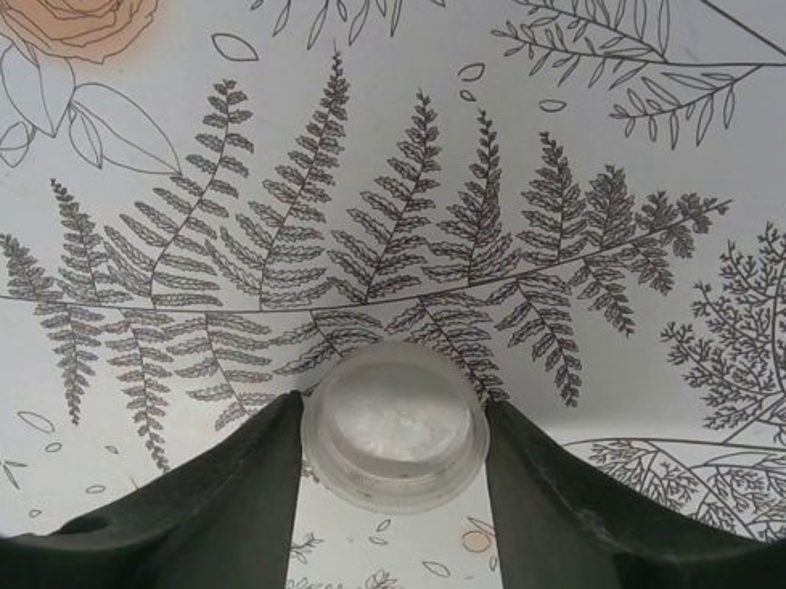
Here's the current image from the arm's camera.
Report the depth value at the white bottle cap at pixel x=394, y=430. (in cm)
Answer:
It's 14.3 cm away.
